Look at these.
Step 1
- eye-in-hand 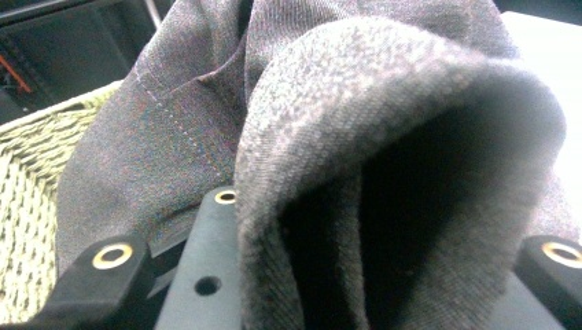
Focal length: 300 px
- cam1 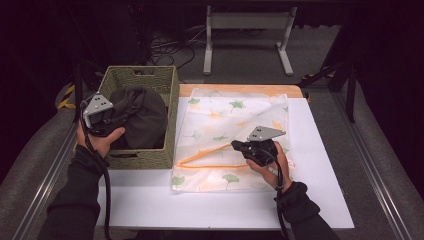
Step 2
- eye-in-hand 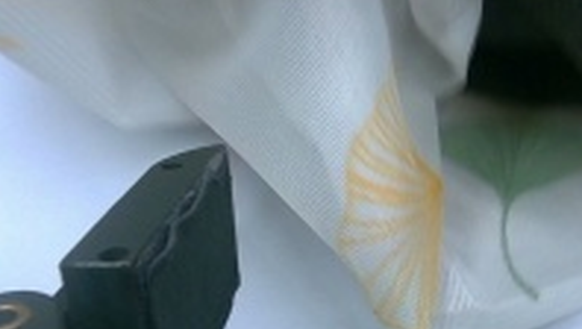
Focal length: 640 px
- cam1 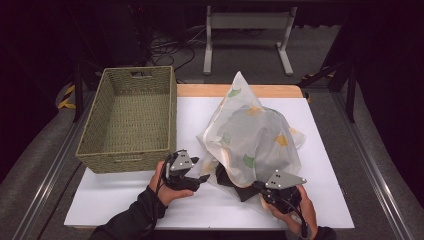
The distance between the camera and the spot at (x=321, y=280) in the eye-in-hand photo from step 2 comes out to 159 mm.
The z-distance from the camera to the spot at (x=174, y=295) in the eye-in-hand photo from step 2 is 82 mm.
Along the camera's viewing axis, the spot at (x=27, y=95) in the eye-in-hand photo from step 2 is 211 mm out.
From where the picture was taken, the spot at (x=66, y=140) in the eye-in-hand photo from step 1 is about 277 mm away.
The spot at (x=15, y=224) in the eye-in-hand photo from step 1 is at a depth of 218 mm.
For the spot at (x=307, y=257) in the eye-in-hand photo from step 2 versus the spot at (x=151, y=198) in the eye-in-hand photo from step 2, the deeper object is the spot at (x=307, y=257) in the eye-in-hand photo from step 2.
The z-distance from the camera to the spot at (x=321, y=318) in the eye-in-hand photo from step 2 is 152 mm.
